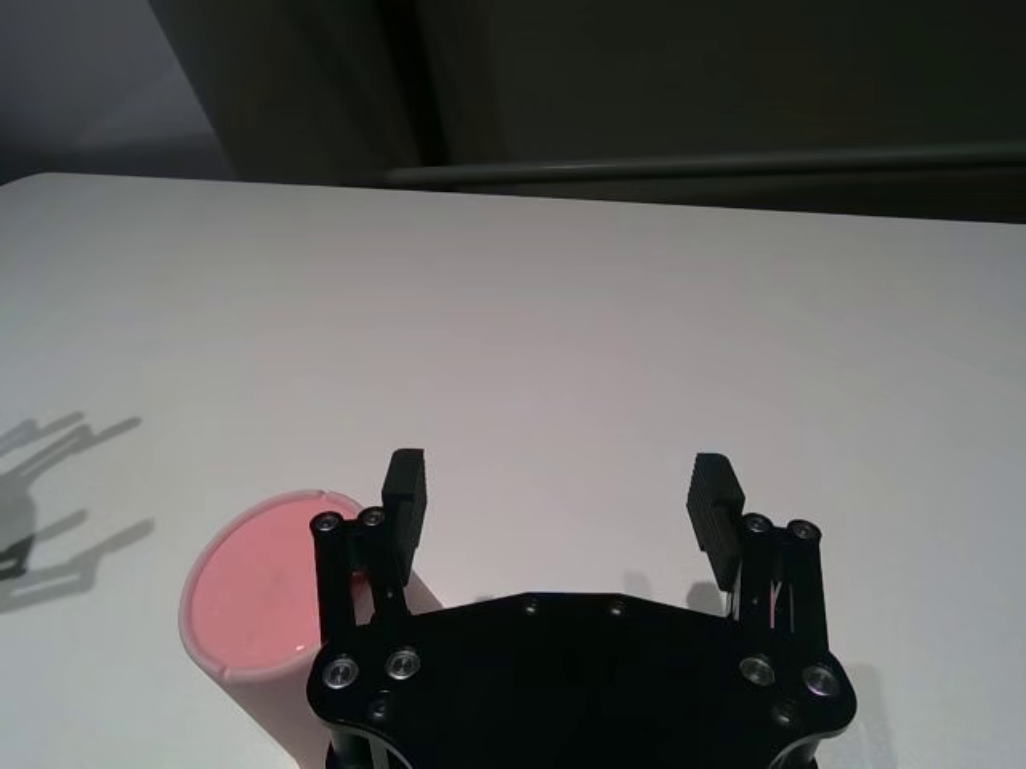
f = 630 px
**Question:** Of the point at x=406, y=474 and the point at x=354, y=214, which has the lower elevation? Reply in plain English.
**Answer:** The point at x=354, y=214 is lower.

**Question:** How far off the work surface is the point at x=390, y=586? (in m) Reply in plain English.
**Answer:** It's 0.10 m up.

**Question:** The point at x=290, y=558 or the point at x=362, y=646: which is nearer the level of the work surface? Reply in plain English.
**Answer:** It's the point at x=290, y=558.

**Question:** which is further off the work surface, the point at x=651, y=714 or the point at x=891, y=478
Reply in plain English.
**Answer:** It's the point at x=651, y=714.

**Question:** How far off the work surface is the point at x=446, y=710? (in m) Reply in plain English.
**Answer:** Its height is 0.12 m.

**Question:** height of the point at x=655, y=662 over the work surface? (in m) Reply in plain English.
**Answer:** It's 0.11 m up.

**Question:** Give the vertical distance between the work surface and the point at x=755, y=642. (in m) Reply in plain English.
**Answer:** Its height is 0.10 m.

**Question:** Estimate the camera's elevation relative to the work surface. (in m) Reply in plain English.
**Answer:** The camera is at 0.21 m.

